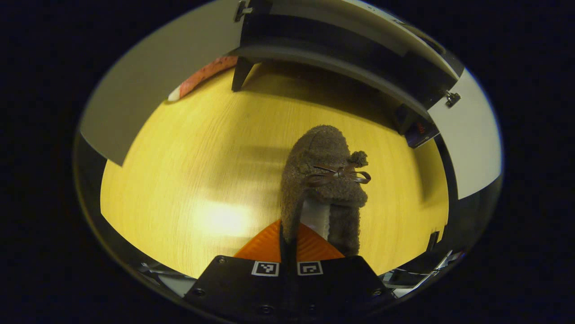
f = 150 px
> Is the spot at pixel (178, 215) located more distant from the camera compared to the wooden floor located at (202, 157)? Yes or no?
no
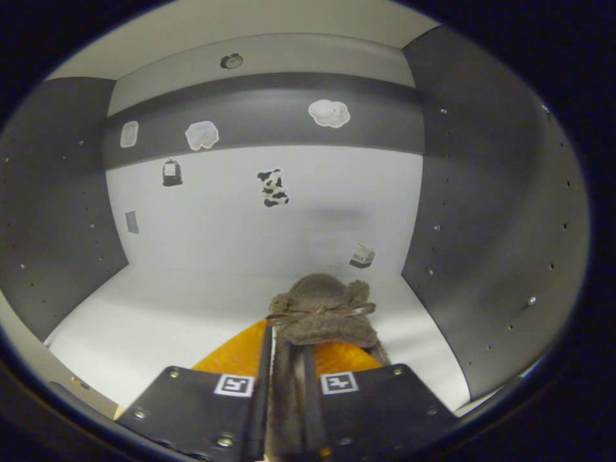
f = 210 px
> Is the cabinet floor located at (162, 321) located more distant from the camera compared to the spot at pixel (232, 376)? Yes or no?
yes
